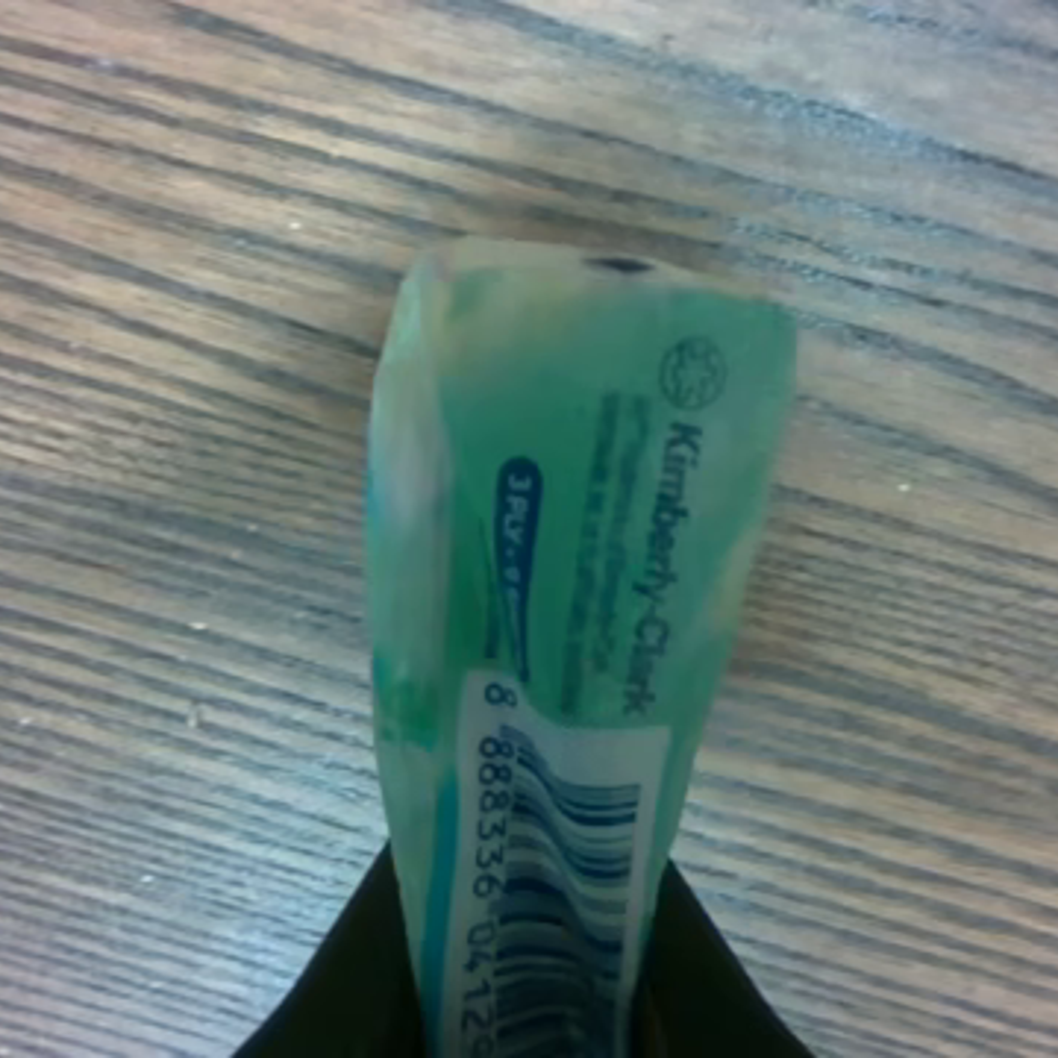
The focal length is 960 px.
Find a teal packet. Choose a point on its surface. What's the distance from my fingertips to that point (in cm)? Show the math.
Where the fingertips would meet: at (550, 874), depth ~ 9.5 cm
Teal packet: at (583, 371), depth ~ 6.0 cm
Forward = object depth - fingertip depth = 6.0 - 9.5 = -3.5 cm
Right of the fingertips ~ 0.2 cm
Down from the fingertips ~ -4.4 cm
Total distance = sqrt(forward**2 + right**2 + down**2) = sqrt((-3.5)**2 + 0.2**2 + (-4.4)**2) = 5.6 cm
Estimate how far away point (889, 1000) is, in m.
0.13
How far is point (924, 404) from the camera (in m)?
0.11
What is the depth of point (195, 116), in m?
0.11
